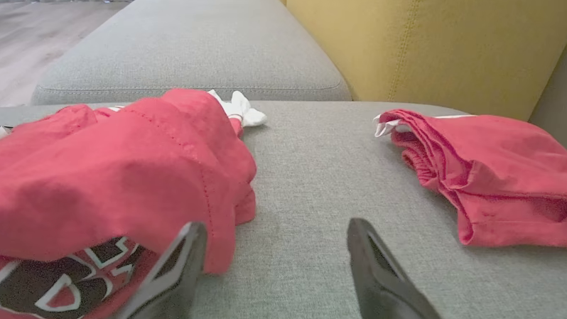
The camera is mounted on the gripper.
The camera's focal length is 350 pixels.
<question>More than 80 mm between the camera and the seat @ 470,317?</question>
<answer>Yes</answer>
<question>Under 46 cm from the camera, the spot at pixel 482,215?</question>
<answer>Yes</answer>
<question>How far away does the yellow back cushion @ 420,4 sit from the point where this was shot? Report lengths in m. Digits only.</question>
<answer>0.536</answer>
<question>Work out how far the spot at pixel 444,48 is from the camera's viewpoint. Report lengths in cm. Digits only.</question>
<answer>55.5</answer>
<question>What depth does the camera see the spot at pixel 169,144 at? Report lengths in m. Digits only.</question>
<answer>0.150</answer>
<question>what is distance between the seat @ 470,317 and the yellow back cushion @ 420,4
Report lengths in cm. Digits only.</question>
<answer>48.0</answer>
